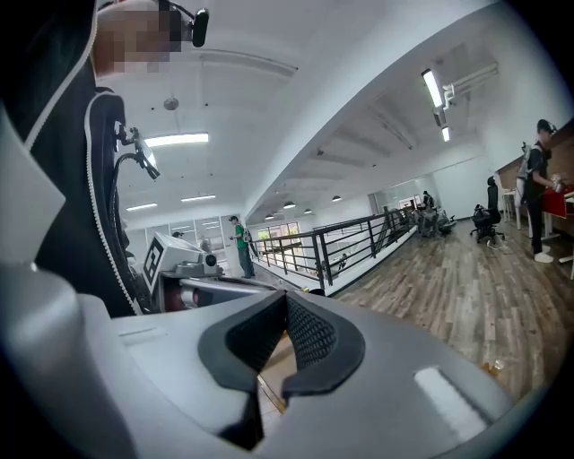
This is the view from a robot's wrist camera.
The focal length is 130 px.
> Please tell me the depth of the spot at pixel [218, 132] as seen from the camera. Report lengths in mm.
Looks like 2581 millimeters.
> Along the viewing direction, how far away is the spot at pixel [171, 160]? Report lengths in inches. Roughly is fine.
About 116 inches.
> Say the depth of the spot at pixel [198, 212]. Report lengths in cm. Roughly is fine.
504 centimeters, roughly.
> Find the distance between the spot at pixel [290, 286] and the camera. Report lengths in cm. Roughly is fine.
Roughly 251 centimeters from the viewpoint.
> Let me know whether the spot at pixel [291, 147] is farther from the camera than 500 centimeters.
nope
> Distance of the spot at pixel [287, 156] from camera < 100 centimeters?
nope
